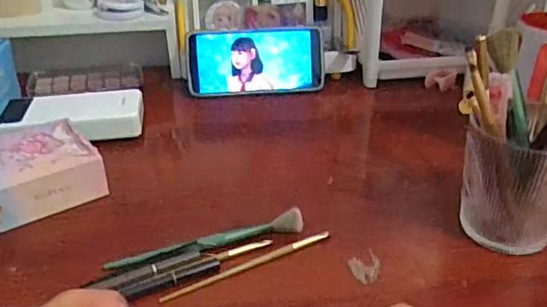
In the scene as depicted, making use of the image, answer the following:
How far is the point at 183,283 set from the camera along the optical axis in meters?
0.39

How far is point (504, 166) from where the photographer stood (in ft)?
1.30

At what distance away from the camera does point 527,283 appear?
42.9cm

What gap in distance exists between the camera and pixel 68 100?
564 mm

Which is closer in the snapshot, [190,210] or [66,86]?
[190,210]

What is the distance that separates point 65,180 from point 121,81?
24.9 cm

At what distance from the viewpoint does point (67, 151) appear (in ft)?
1.57

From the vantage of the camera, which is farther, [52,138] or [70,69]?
[70,69]

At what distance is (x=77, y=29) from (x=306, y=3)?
0.30m

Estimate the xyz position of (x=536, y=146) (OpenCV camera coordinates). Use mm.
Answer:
(181, -5, 372)

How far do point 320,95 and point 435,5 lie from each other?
0.859 ft

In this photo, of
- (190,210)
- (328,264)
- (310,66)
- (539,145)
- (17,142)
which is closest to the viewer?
(539,145)

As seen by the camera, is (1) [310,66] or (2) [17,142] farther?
(1) [310,66]

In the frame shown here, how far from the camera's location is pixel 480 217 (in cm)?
42.9

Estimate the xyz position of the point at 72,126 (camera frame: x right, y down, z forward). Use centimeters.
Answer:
(-19.3, -2.6, 51.7)

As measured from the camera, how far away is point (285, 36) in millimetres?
651

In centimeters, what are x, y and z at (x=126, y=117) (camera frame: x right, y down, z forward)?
(-15.2, -3.7, 55.6)

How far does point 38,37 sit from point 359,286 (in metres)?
0.50

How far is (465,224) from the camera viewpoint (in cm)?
44.5

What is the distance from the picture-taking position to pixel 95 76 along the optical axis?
68.7 cm

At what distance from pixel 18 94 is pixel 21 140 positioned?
0.14 meters

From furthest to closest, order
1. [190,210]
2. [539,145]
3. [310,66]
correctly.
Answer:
[310,66], [190,210], [539,145]

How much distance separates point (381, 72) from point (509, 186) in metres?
0.32
